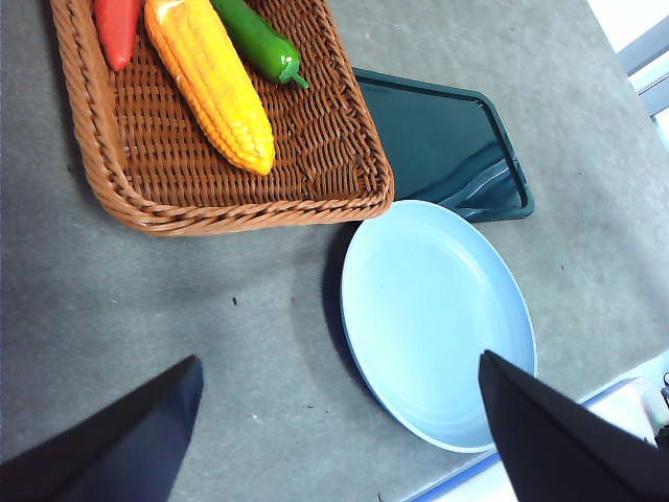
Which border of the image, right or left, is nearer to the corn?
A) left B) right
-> A
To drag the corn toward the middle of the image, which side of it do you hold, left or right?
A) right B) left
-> A
